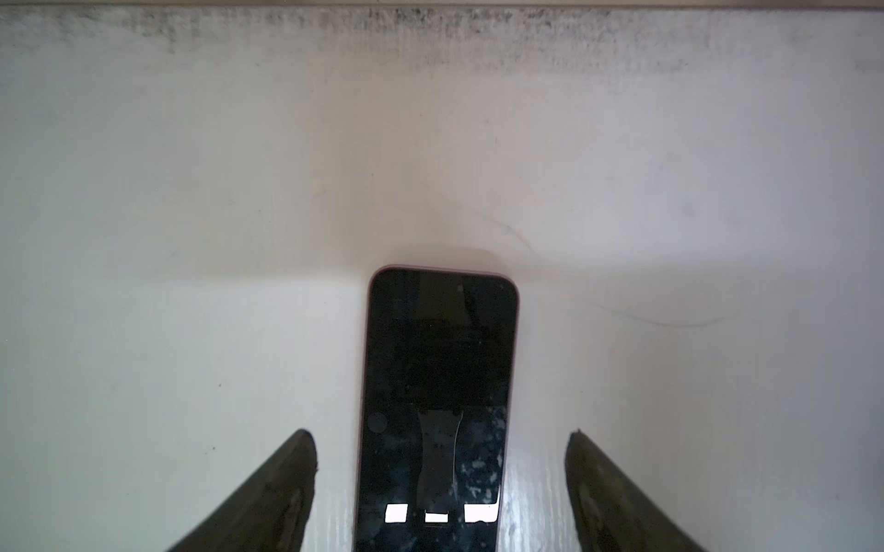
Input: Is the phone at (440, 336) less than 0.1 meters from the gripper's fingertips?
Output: yes
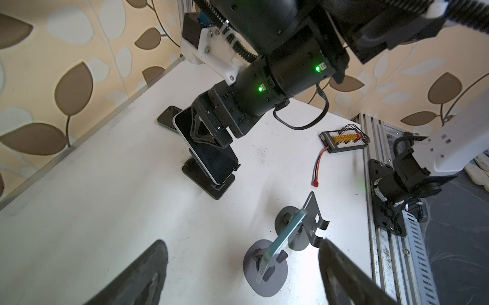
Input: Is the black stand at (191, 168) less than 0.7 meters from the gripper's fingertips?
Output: yes
